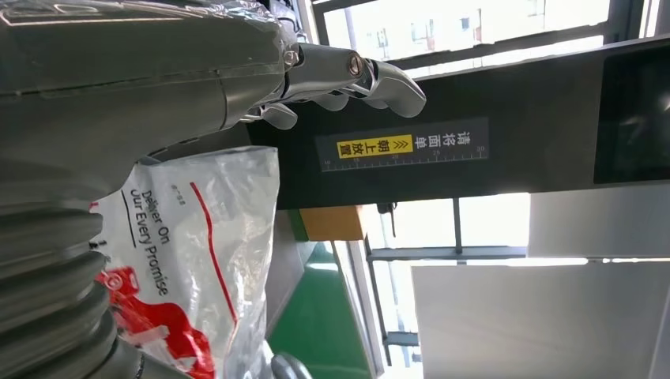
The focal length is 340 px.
(1) Along the viewing direction, how far away is the point at (353,105), in mm? Use a full sentence.
Solution: The point at (353,105) is at a depth of 422 mm.
